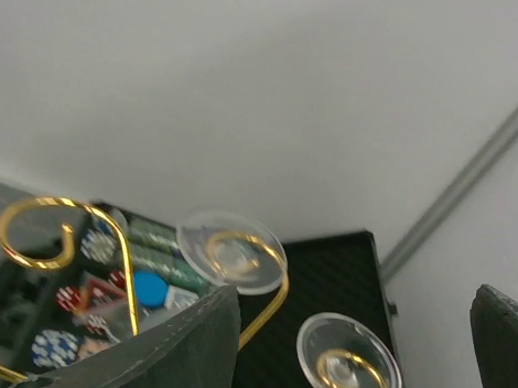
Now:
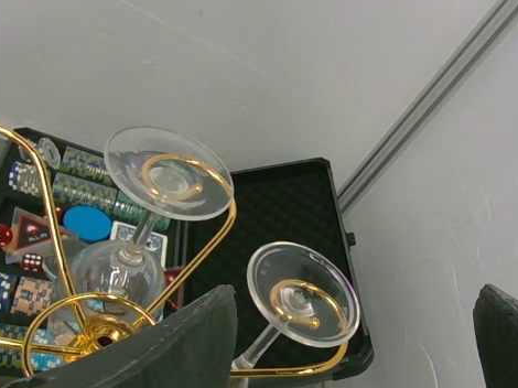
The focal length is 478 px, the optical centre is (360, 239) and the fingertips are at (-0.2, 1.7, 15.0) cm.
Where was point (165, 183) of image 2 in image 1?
[227, 259]
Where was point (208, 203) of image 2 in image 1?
[264, 277]
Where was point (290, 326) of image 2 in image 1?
out of view
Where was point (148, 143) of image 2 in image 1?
[212, 221]
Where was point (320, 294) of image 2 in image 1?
[363, 366]
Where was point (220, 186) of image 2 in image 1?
[275, 261]
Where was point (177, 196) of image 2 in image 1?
[237, 271]
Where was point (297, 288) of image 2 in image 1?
[342, 358]
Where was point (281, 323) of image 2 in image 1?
out of view
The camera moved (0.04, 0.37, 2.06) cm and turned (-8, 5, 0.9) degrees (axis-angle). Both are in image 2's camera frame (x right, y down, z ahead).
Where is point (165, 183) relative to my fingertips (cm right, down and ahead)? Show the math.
Match in image 1: (227, 259)
Lens distortion: small
Without the rotation = (227, 259) rotated by (8, -5, -0.9) degrees = (180, 194)
Disparity in x = 180 - 165 = 15 px
Pixels from centre = 180 - 360 = -180 px
Depth = (focal length × move right - pixels from centre × move ahead) / disparity = (478 × 0.04 - (-180) × 2.06) / 15 = (19.12 - (-370.8)) / 15 = 389.92 / 15 = 26.0 cm
Right of the camera = (x - centre x) × depth / focal length = (165 - 360) × 26.0 / 478 = -10.6 cm
Down from the camera = (y - centre y) × depth / focal length = (183 - 239) × 26.0 / 478 = -3.0 cm
Offset = (right, down, depth) - fingertips = (-10.6, -3.0, 26.0) - (-0.2, 1.7, 15.0) = (-10.4, -4.7, 11.0) cm
Would closing now pinch that exact spot? no
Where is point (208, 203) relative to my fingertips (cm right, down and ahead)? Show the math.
Match in image 1: (264, 277)
Lens distortion: small
Without the rotation = (264, 277) rotated by (8, -5, -0.9) degrees = (220, 212)
Disparity in x = 220 - 208 = 12 px
Pixels from centre = 220 - 360 = -140 px
Depth = (focal length × move right - pixels from centre × move ahead) / disparity = (478 × 0.04 - (-140) × 2.06) / 12 = (19.12 - (-288.4)) / 12 = 307.52 / 12 = 25.6 cm
Right of the camera = (x - centre x) × depth / focal length = (208 - 360) × 25.6 / 478 = -8.1 cm
Down from the camera = (y - centre y) × depth / focal length = (203 - 239) × 25.6 / 478 = -1.9 cm
Offset = (right, down, depth) - fingertips = (-8.1, -1.9, 25.6) - (-0.2, 1.7, 15.0) = (-7.9, -3.6, 10.6) cm
Would closing now pinch that exact spot? no
